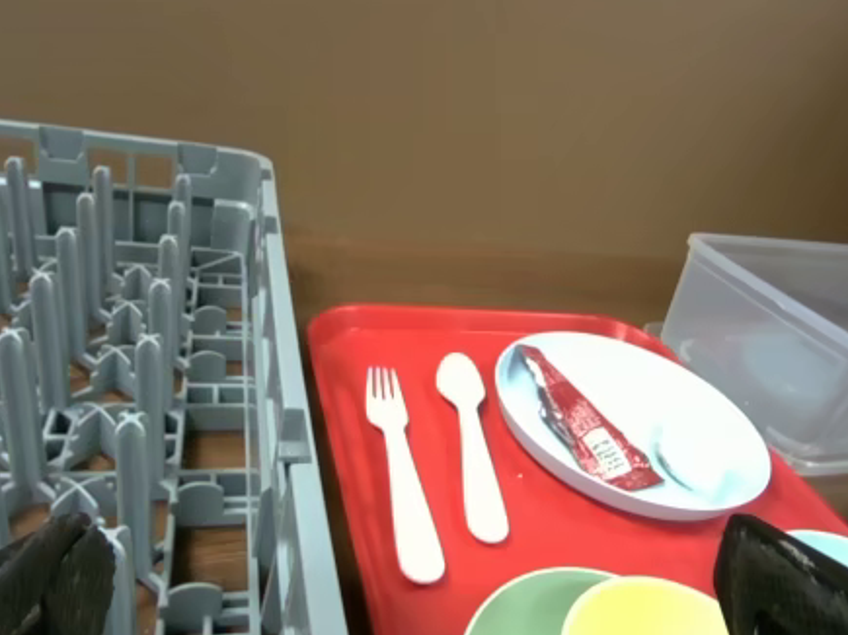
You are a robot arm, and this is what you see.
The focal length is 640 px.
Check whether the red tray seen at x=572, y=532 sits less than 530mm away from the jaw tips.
yes

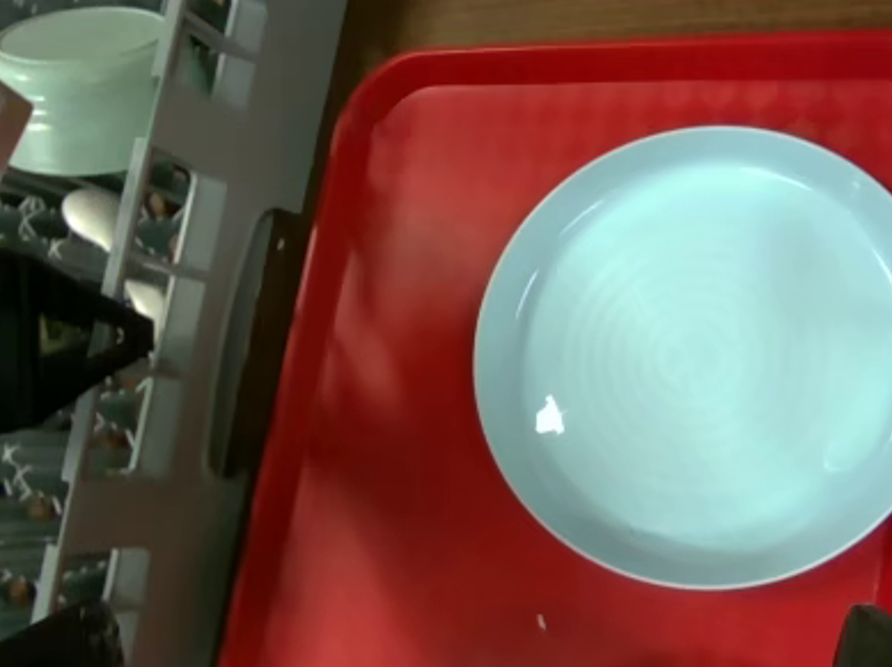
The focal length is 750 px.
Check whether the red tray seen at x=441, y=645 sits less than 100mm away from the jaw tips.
no

